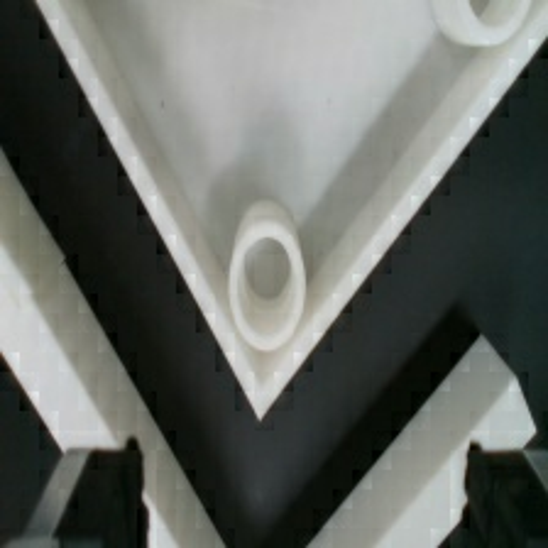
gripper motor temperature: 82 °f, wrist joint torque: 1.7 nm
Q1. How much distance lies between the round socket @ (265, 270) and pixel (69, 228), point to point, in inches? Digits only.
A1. 3.6

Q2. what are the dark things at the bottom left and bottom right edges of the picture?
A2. the gripper's fingers

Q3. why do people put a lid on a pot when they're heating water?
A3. the lid keeps the heat in, so the water boils faster.

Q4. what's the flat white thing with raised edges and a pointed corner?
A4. it's a shallow white panel with a raised rim, seen from one corner.

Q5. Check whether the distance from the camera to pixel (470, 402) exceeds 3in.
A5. yes

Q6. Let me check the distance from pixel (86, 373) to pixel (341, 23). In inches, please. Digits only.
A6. 5.6

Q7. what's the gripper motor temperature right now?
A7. the gripper motor temperature is 82 °f.

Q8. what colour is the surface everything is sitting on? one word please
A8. black

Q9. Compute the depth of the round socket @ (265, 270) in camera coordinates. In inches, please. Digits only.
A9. 7.4

